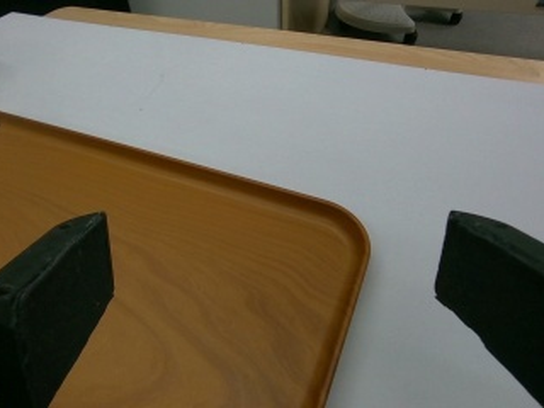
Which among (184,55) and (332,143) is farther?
(184,55)

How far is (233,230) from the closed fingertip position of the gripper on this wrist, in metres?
0.123

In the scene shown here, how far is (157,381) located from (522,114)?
0.333 meters

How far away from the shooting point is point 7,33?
0.484 metres

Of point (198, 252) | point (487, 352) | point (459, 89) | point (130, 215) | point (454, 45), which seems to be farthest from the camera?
point (454, 45)

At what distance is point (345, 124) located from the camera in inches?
12.21

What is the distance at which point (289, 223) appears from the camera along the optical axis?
0.236 metres

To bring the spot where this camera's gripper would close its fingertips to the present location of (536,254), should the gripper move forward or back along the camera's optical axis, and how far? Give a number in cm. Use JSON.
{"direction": "back", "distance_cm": 3.5}

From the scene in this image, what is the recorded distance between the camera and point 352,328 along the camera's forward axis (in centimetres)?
19.0

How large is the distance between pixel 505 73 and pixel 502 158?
0.154 m

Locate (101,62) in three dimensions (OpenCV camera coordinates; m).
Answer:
(-0.197, -0.164, 0.408)

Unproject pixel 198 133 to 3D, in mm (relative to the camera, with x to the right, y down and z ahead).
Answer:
(-63, -60, 308)

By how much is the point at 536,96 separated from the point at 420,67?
4.15 inches

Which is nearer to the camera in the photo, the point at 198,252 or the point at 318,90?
the point at 198,252

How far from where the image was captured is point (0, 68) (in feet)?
1.341

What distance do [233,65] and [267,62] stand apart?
36 mm

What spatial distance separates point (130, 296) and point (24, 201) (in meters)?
0.125

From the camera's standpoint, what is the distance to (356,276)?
202 millimetres

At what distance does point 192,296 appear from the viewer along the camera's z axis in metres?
0.201

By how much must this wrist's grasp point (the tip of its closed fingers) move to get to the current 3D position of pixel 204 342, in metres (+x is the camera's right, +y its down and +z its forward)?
(-0.033, 0.063, 0.070)

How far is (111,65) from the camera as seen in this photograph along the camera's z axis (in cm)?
40.3

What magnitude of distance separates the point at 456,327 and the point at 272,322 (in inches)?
3.58

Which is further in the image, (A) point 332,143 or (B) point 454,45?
(B) point 454,45

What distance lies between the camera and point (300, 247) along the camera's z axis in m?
0.224

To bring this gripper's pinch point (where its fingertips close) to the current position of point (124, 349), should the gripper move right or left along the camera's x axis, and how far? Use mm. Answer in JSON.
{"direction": "left", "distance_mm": 73}

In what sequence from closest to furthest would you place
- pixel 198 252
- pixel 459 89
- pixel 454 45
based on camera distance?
pixel 198 252
pixel 459 89
pixel 454 45

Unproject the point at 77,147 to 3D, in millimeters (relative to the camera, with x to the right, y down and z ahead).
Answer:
(-162, -47, 294)
